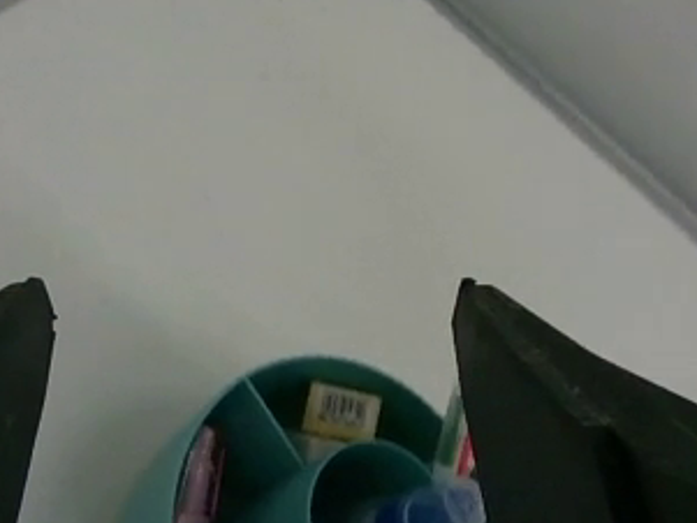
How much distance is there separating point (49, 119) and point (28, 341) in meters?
0.374

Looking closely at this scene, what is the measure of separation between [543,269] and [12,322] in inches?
20.57

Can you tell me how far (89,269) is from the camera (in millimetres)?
455

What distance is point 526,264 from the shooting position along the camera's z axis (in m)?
0.615

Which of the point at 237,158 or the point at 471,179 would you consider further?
the point at 471,179

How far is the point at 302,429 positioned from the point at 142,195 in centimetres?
16.9

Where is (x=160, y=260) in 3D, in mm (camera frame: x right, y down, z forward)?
(-100, -1, 478)

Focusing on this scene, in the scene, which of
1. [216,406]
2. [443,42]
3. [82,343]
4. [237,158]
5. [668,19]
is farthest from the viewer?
[668,19]

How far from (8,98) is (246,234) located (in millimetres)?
151

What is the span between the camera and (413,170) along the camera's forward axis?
604mm

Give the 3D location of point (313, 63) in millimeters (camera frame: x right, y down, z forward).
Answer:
(-24, -134, 604)

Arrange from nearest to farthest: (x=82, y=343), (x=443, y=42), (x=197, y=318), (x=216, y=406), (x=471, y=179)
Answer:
(x=216, y=406) → (x=82, y=343) → (x=197, y=318) → (x=471, y=179) → (x=443, y=42)

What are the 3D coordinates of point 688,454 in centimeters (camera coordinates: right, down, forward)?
(2.9, 1.6, 8.0)

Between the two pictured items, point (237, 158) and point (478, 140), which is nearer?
point (237, 158)

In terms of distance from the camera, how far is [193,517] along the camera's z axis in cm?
37.6

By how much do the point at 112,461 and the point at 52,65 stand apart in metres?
0.226

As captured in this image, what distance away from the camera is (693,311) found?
0.679 meters

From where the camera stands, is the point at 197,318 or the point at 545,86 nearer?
the point at 197,318

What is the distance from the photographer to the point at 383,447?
35.6 centimetres

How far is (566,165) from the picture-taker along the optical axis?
687 mm

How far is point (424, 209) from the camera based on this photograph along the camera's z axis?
0.593 metres

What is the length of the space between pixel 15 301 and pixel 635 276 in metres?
0.590

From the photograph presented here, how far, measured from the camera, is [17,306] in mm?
133
